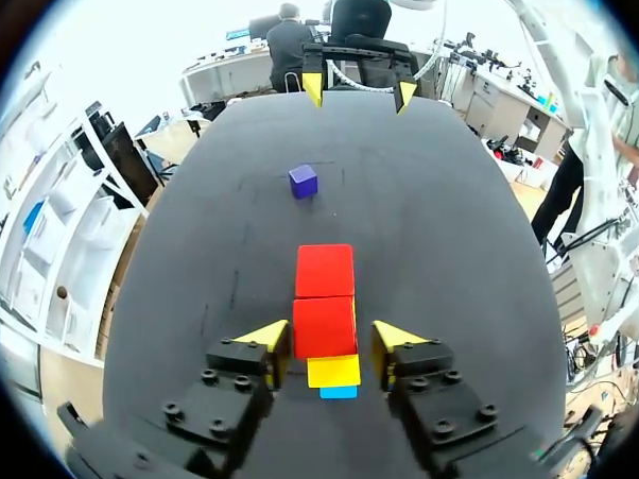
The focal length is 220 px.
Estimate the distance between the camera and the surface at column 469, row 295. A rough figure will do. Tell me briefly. Roughly 22 centimeters from the viewpoint.
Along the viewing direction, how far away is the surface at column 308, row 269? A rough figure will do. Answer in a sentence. It's about 12 centimeters away.
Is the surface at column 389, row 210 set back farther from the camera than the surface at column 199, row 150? No
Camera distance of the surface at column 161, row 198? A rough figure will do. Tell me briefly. Around 34 centimeters.
